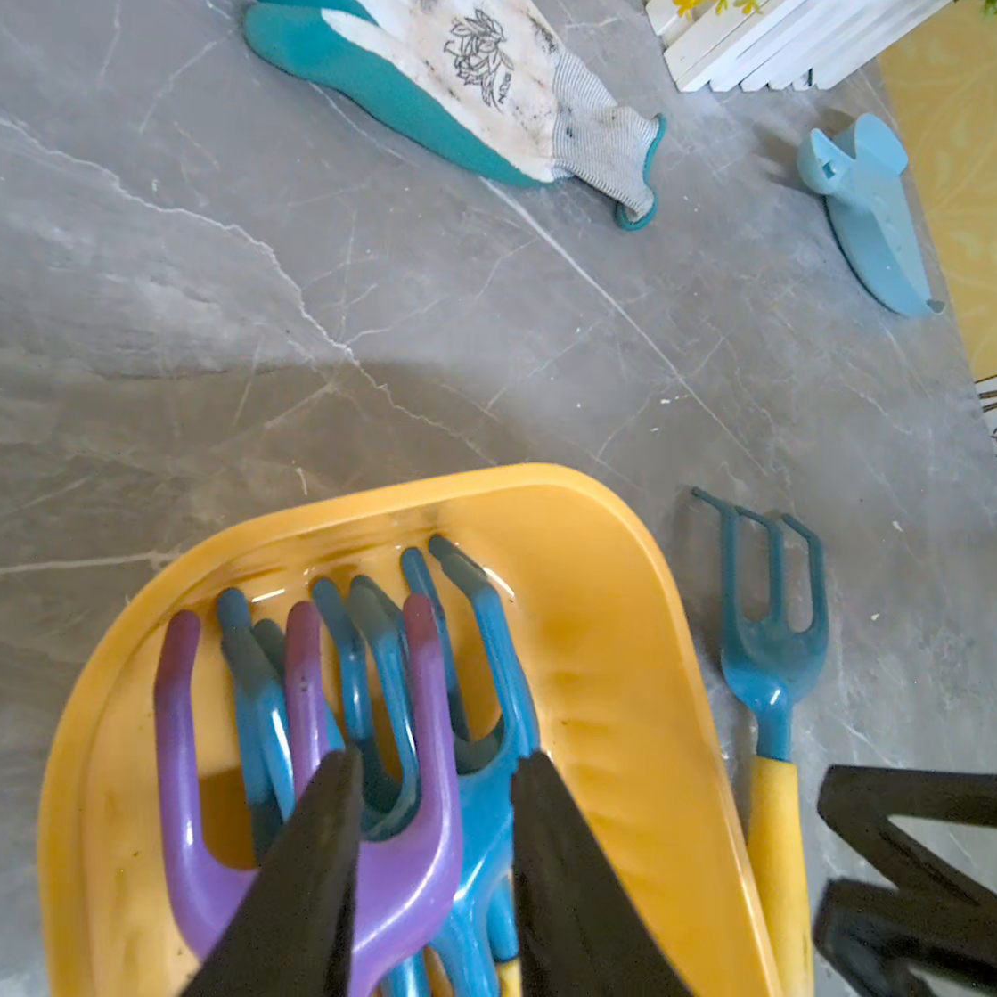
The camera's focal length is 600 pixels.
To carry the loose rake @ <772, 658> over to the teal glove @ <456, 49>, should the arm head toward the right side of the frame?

no

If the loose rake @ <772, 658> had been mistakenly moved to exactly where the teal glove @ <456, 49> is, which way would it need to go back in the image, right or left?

right

